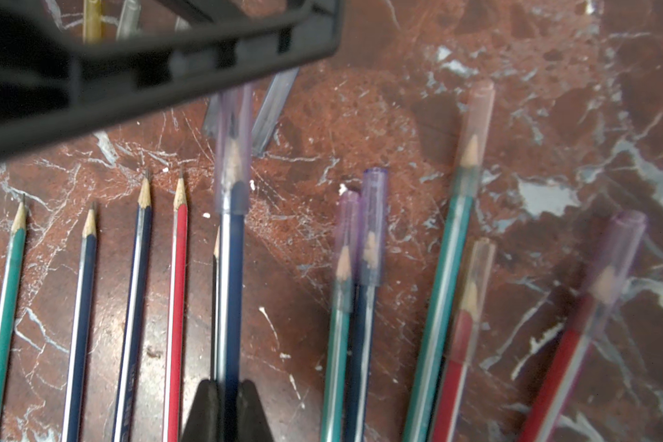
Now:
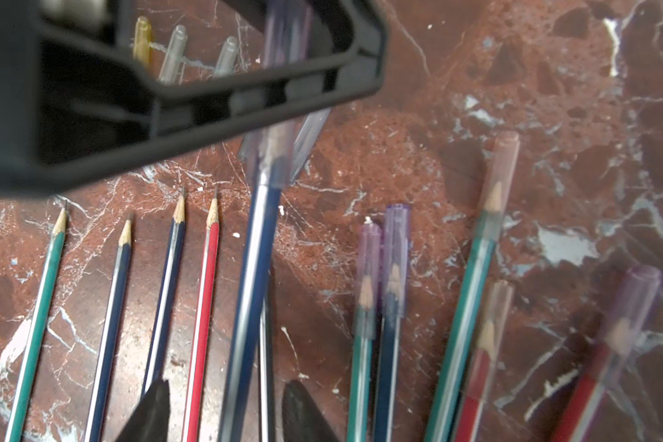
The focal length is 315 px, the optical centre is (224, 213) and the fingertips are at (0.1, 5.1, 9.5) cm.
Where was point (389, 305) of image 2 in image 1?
[363, 274]
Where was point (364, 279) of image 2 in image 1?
[342, 250]
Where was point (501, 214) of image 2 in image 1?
[477, 169]
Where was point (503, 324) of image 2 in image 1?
[485, 284]
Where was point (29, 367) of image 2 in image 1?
out of view
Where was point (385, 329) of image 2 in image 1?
[360, 299]
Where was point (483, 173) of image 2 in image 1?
[459, 127]
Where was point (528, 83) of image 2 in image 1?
[501, 28]
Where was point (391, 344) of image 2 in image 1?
[365, 315]
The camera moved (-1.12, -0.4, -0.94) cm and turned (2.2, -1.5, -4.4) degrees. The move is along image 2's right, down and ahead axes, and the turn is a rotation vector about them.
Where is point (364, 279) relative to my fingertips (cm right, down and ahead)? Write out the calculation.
In image 1: (342, 250)
Lens distortion: small
Without the rotation = (342, 250) rotated by (-2.2, 1.5, 4.4) degrees = (348, 272)
Shift in x = 348 - 364 = -16 px
Pixels from centre = 348 - 224 = 124 px
Depth = (focal length * move right - pixels from centre * move ahead) / shift = (315 * (-1.12) - 124 * (-0.94)) / (-16) = (-352.8 - (-116.56)) / (-16) = -236.24 / (-16) = 14.8 cm
Right of the camera ≈ 6.6 cm
Down from the camera ≈ 2.9 cm
From the fingertips = (right, down, depth) - fingertips = (6.6, 2.9, 14.8) - (0.1, 5.1, 9.5) = (6.5, -2.2, 5.3) cm
Between the fingers? no
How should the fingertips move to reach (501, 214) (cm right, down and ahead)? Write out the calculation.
In image 1: (477, 169)
Lens distortion: small, but non-square pixels can throw off triangulation
Depth by eye ≈ 13.4 cm
Right of the camera = (x - centre x) * depth / focal length = (501 - 224) * 13.4 / 315 = 11.8 cm
Down from the camera = (y - centre y) * depth / focal length = (214 - 213) * 13.4 / 315 = 0.0 cm
From the fingertips = (right, down, depth) - fingertips = (11.8, 0.0, 13.4) - (0.1, 5.1, 9.5) = (11.7, -5.1, 3.9) cm
Between the fingers? no
